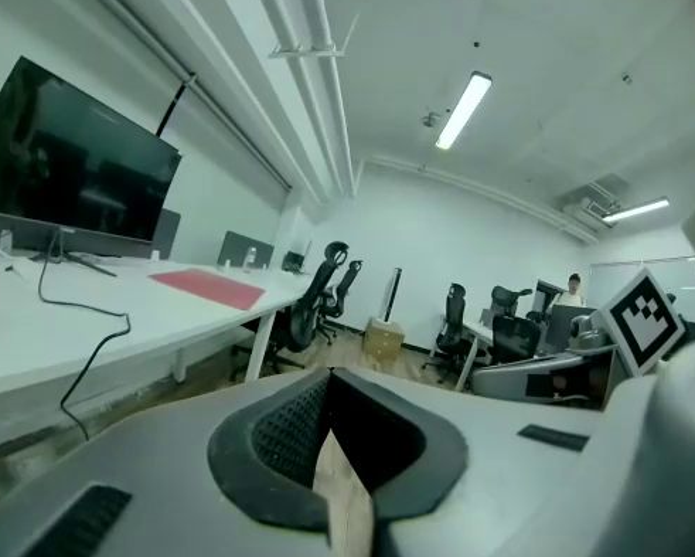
Comparing the spot at 504,211 and the spot at 268,118, the smaller distance from the camera belongs to the spot at 268,118.
The spot at 455,372 appears at a camera distance of 2.76m.
For the spot at 262,319 versus the spot at 483,311, closer to the camera is the spot at 262,319.
Of the spot at 259,201 and the spot at 500,386, the more remote from the camera is the spot at 259,201.
The direct distance between the spot at 500,386 and the spot at 483,311 works out to 3.59m.
The distance of the spot at 455,372 from the spot at 504,211 is about 2.92m.
Measured in 3D, the distance from the spot at 268,118 to the spot at 259,201 is 0.84m.
